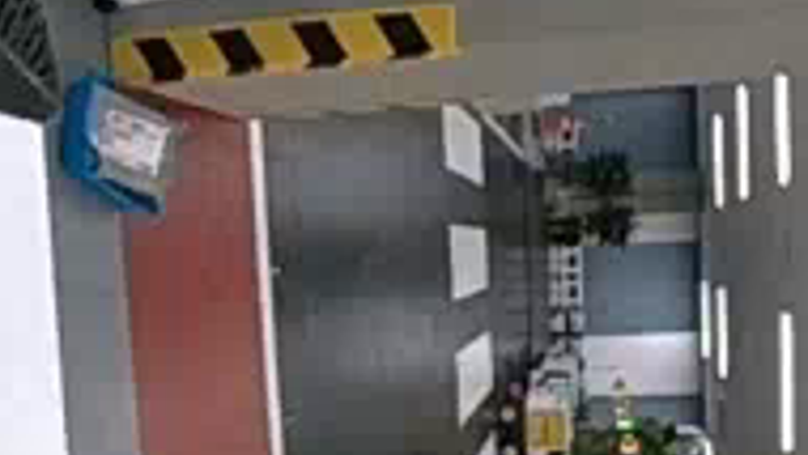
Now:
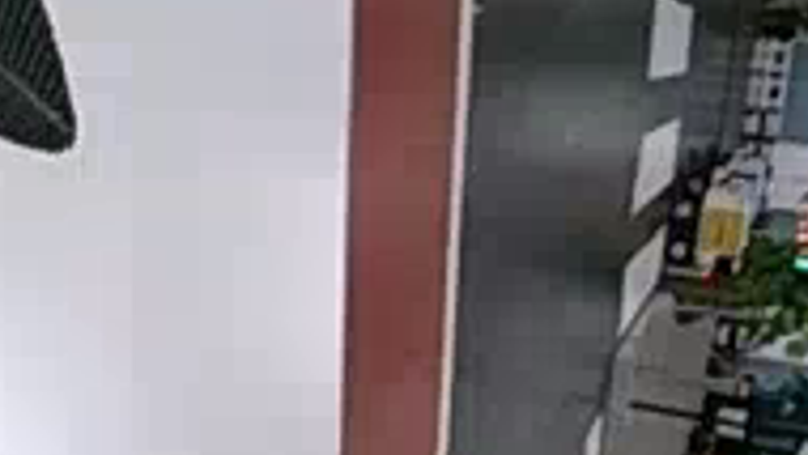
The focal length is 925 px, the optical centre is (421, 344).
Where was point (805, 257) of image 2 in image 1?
[628, 442]
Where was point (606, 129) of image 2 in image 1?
[420, 350]
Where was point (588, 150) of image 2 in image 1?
[406, 372]
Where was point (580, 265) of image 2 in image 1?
out of view
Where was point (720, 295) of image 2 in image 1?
out of view
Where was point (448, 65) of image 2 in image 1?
[253, 326]
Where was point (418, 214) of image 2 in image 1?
out of view
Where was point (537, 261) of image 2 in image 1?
out of view
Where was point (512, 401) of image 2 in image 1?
out of view
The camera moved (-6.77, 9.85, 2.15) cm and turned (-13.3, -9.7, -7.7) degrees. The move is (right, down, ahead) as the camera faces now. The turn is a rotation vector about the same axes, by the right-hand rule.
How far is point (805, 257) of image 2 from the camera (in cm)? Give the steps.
Match in image 1: (628, 442)
Lens distortion: small
With the camera's turn undone = (628, 442) rotated by (13.3, 9.7, 7.7) degrees = (799, 265)
Disparity in y = 265 - 257 = 8 px, too small to triangulate
Depth ~ 883.4 cm
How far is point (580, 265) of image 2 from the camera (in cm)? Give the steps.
Match in image 1: out of view, so can't triangulate
Depth ~ 522.2 cm
